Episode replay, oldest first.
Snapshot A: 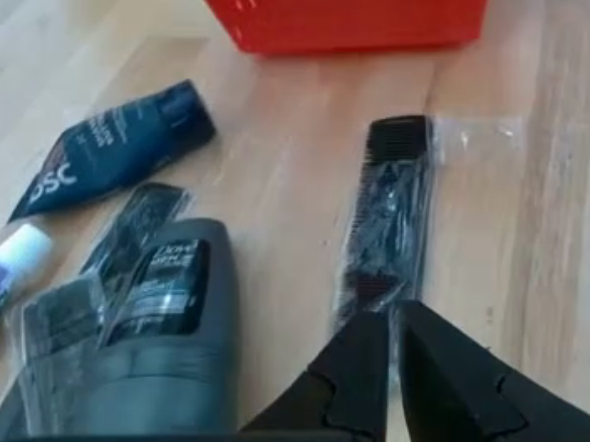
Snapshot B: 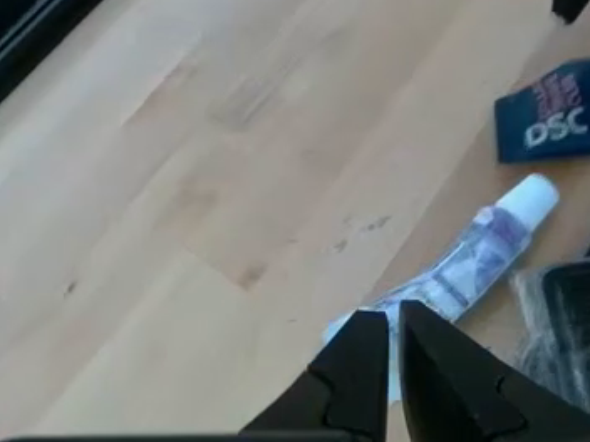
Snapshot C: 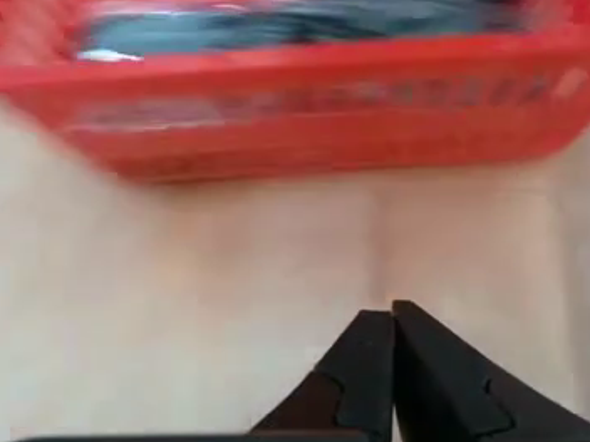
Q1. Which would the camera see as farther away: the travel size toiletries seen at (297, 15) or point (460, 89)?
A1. The farther one is the travel size toiletries seen at (297, 15).

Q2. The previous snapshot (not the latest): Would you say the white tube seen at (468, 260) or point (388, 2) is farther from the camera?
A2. point (388, 2)

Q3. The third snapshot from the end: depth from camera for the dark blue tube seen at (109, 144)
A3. Close to 255 mm.

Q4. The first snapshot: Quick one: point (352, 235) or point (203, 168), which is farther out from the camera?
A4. Point (203, 168) is further.

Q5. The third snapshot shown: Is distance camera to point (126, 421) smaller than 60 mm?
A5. No

